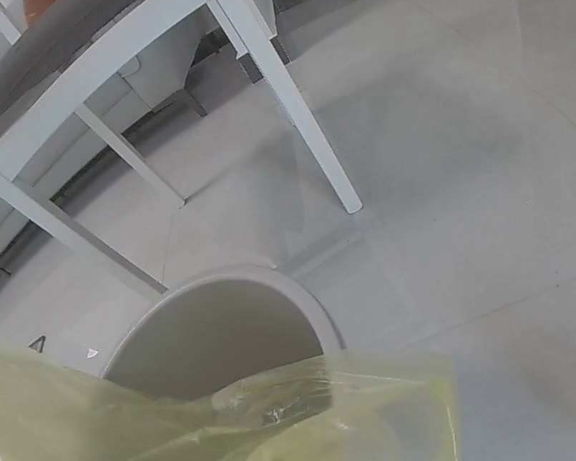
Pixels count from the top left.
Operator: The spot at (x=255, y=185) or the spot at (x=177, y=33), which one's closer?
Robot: the spot at (x=255, y=185)
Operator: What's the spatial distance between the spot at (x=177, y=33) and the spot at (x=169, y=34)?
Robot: 0.170 meters
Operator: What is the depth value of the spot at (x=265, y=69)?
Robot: 0.440 meters
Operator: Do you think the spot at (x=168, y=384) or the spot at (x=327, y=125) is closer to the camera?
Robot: the spot at (x=168, y=384)
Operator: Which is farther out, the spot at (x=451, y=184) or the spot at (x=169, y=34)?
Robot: the spot at (x=169, y=34)
